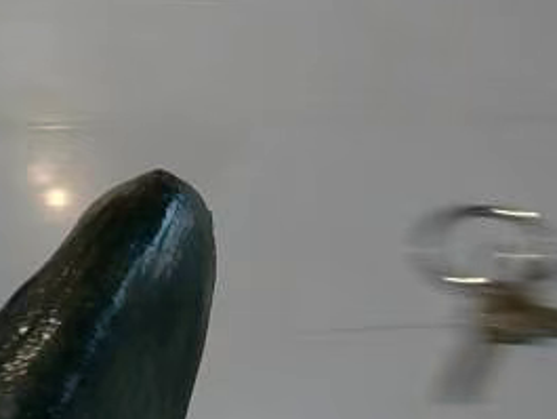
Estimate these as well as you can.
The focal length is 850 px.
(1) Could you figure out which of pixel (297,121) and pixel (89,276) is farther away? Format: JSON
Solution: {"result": "pixel (297,121)"}
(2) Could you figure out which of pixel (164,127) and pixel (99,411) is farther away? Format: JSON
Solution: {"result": "pixel (164,127)"}
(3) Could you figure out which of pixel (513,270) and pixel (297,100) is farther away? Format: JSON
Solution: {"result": "pixel (297,100)"}
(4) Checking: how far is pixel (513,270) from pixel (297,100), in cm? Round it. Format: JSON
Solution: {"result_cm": 13}
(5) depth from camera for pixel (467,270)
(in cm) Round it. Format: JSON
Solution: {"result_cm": 26}
